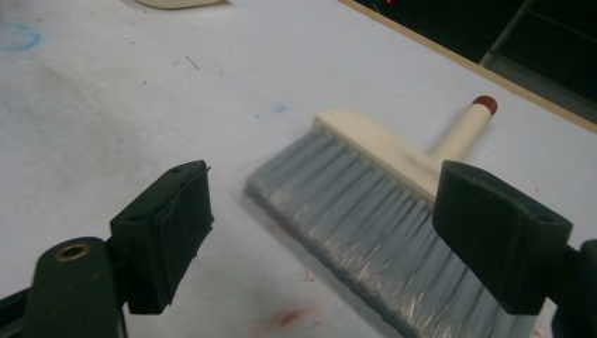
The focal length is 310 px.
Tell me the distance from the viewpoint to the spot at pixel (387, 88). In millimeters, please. 299 millimeters.
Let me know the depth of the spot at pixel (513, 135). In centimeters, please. 28.7 centimeters.
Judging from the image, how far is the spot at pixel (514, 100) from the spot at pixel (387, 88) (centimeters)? 16.2 centimeters.
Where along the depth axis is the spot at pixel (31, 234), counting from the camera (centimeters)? 13.3 centimeters.
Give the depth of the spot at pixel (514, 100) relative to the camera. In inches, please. 13.5 inches.
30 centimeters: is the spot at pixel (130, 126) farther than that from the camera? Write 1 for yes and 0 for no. 0
